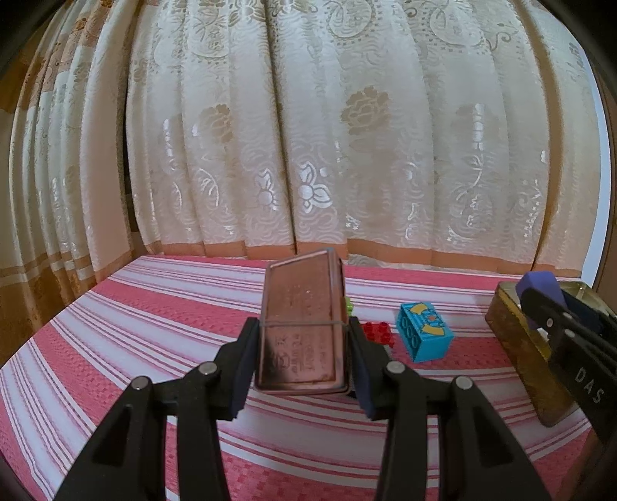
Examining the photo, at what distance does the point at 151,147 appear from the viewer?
0.365 meters

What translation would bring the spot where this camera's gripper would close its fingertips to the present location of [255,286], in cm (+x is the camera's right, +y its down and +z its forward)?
(-6.9, 0.0, 22.1)

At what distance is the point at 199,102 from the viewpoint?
323 mm

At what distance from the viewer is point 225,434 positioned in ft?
0.458

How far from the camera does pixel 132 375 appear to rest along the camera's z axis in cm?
18.0

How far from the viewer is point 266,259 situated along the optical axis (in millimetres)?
436

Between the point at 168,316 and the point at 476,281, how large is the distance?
0.494 meters

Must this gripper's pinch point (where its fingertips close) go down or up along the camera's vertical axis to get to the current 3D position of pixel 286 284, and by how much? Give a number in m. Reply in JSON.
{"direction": "up", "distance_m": 0.024}

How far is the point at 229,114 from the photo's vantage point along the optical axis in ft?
1.044

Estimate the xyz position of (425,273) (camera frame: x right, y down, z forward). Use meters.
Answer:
(0.214, 0.018, 0.369)

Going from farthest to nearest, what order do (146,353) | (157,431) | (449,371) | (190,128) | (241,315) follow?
(190,128) > (241,315) > (146,353) > (449,371) > (157,431)

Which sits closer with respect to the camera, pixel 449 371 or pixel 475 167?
pixel 449 371

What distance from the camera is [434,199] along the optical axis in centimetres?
34.1

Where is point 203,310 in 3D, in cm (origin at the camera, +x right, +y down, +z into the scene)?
(-13.3, 6.4, 29.4)

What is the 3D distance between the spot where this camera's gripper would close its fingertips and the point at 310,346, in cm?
3.2

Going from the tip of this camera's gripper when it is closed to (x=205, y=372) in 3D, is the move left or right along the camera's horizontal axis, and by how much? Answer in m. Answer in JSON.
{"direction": "left", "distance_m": 0.034}

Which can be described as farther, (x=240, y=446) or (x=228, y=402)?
(x=240, y=446)

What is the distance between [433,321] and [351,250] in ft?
0.768

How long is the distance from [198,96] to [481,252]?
595 millimetres

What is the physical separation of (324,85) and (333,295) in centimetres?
37.5

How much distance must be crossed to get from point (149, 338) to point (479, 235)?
536 mm

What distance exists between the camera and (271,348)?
104mm

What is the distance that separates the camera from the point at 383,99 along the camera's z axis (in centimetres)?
27.6

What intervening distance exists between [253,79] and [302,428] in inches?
17.30

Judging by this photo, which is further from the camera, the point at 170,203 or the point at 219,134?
the point at 170,203

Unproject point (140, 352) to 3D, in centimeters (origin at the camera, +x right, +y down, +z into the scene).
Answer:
(-18.6, 10.3, 21.1)

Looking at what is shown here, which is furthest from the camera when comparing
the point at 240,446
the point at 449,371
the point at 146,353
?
the point at 146,353
